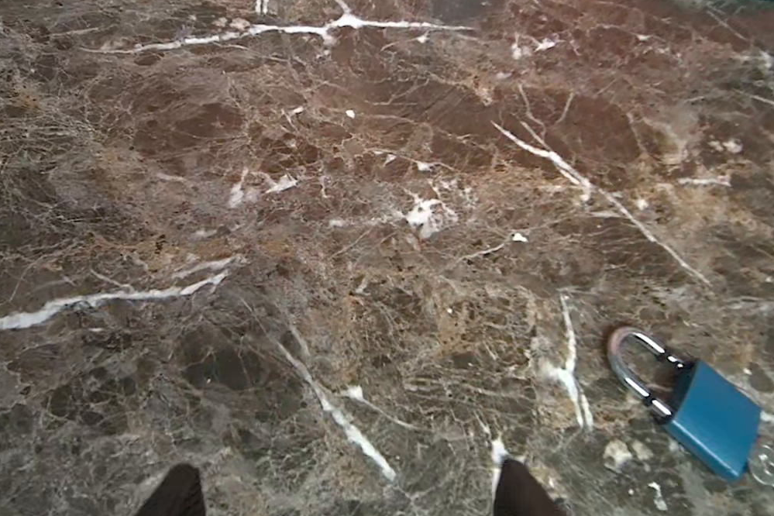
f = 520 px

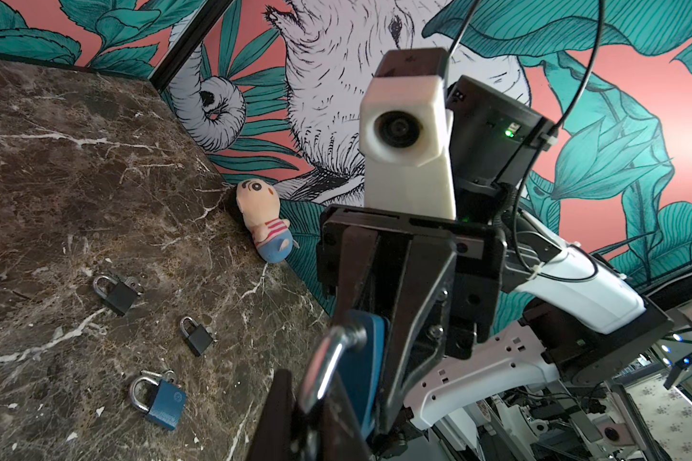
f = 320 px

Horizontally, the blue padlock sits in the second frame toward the left.
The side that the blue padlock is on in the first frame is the right.
